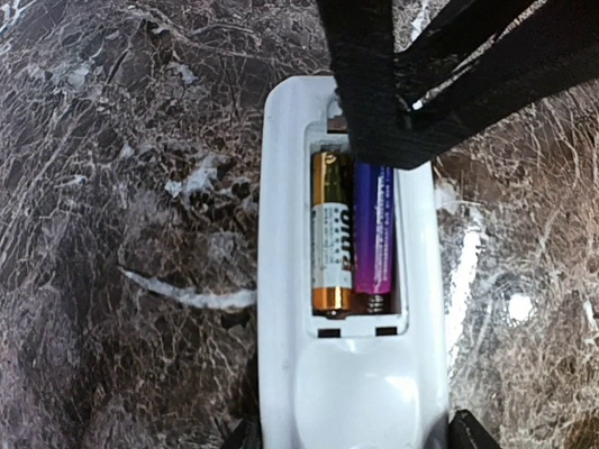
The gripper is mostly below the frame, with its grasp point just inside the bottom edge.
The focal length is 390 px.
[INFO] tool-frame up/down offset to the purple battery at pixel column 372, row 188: Up by 56 mm
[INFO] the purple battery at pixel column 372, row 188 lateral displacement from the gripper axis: Right by 3 mm
